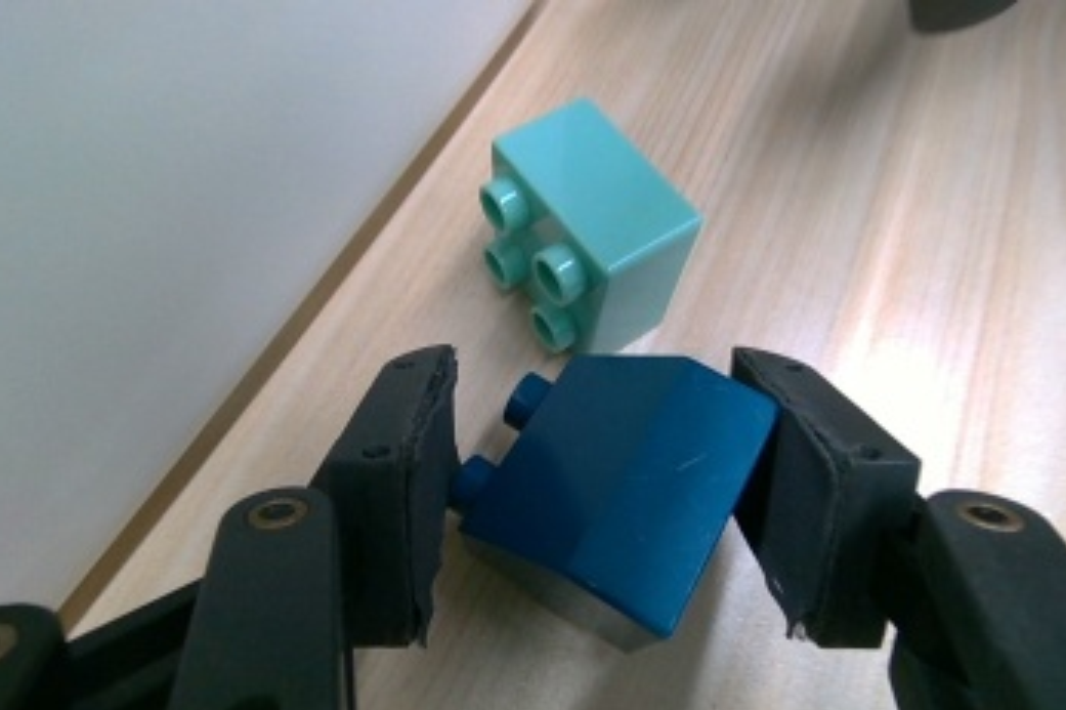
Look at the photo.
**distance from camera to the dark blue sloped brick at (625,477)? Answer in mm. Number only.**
70

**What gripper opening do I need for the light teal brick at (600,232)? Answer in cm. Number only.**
3.3

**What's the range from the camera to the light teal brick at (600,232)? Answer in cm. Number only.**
10.0

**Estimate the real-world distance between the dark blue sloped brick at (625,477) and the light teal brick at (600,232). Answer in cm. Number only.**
4.4

